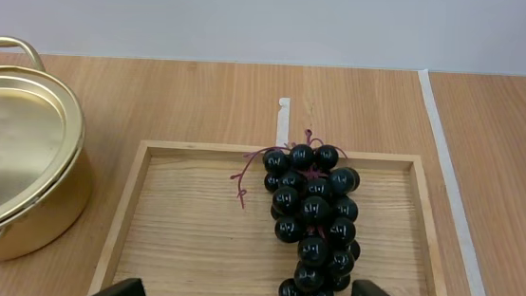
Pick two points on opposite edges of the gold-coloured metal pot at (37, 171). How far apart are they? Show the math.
True span: about 16.8 cm
Opposite edges: (37, 54), (37, 249)
Span in the image = 249 - 54 = 195 px
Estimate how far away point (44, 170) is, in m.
0.265
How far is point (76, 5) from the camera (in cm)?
38.7
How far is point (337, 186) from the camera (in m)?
0.278
